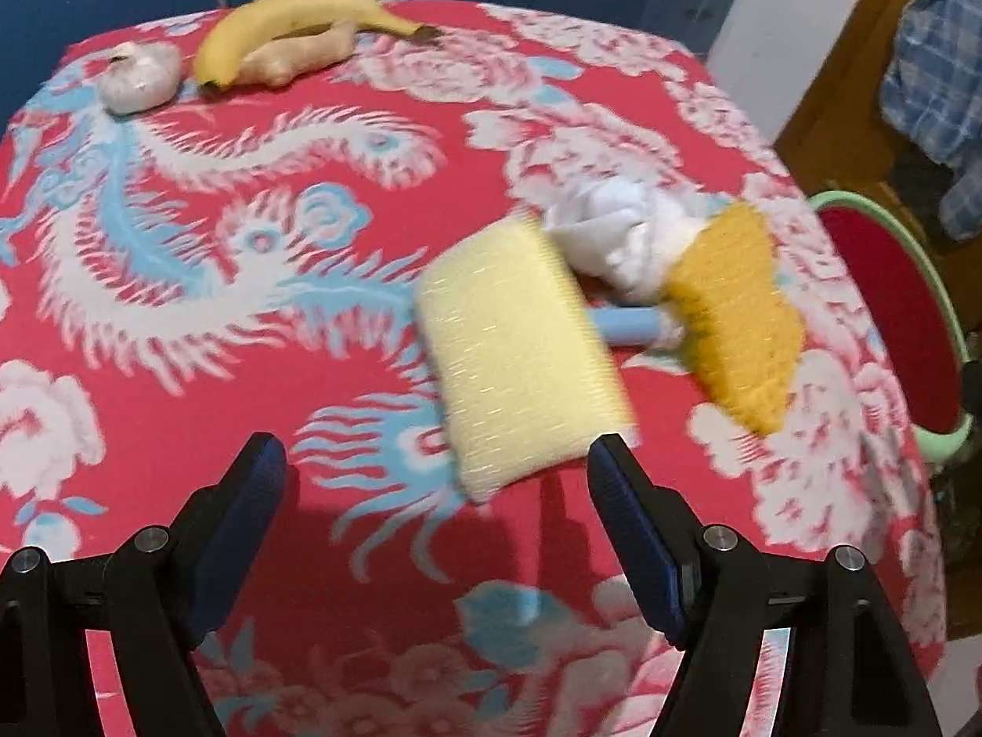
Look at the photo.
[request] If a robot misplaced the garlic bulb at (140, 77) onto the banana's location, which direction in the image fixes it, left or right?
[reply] Left
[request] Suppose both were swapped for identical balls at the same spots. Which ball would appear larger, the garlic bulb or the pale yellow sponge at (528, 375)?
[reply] The pale yellow sponge
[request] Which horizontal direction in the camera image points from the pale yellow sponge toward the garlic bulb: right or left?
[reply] Left
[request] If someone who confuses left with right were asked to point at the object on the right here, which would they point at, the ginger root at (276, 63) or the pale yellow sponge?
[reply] The ginger root
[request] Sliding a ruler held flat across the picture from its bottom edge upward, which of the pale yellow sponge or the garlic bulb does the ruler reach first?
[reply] The pale yellow sponge
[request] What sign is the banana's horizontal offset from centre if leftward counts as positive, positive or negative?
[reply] Positive
